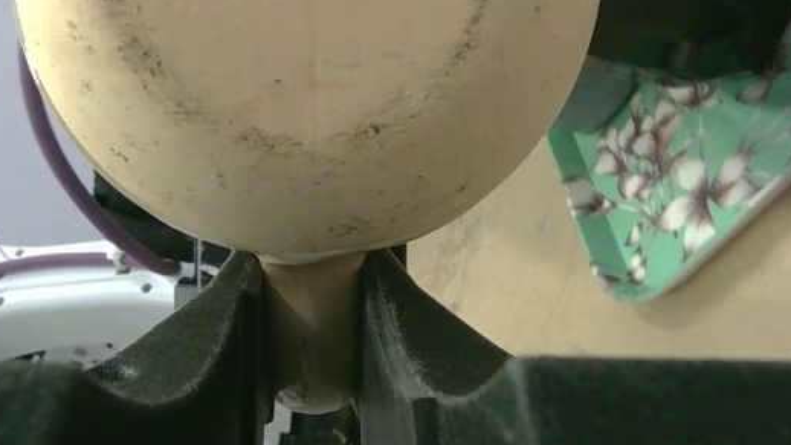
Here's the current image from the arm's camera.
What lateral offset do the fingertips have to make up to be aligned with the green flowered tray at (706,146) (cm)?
Looks like 20.4 centimetres right.

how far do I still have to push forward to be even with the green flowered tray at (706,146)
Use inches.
Roughly 5.8 inches.

